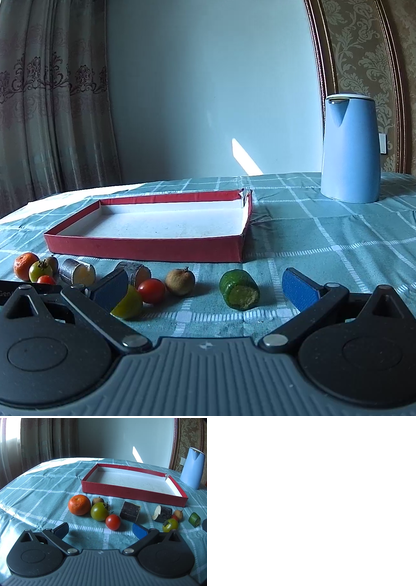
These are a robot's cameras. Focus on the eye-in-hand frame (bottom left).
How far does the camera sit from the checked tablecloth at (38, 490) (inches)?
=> Around 10.3 inches.
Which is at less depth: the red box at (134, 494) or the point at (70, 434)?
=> The red box at (134, 494).
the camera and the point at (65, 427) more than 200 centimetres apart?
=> Nope.
